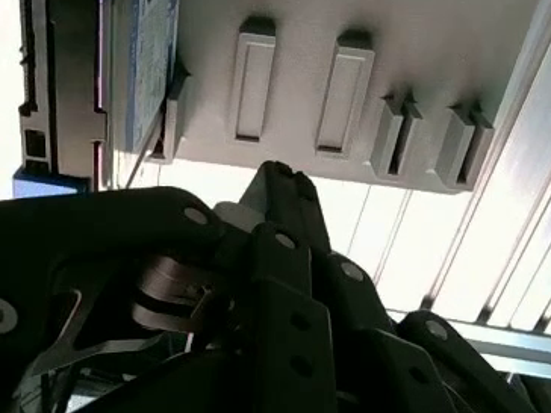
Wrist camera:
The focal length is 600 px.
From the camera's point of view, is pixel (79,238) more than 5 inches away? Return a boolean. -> False
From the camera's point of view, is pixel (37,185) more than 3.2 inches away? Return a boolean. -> True
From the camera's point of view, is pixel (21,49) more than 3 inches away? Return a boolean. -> True
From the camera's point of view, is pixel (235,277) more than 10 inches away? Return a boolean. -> False
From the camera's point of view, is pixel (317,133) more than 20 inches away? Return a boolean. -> False
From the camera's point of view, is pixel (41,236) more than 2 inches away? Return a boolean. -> True
